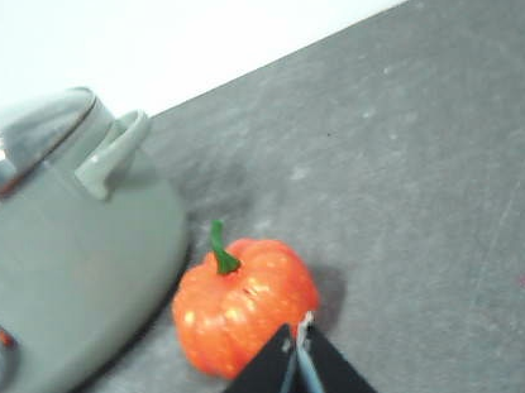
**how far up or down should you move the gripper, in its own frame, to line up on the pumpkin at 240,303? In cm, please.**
down 7.0 centimeters

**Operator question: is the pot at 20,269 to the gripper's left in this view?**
yes

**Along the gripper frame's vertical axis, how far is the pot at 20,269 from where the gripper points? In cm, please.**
down 7.0 centimeters

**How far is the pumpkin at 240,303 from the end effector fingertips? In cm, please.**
about 16.3 centimeters

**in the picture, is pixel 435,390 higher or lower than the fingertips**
lower

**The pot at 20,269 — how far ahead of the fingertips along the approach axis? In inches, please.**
about 7.3 inches

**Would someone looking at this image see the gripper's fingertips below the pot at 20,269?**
yes

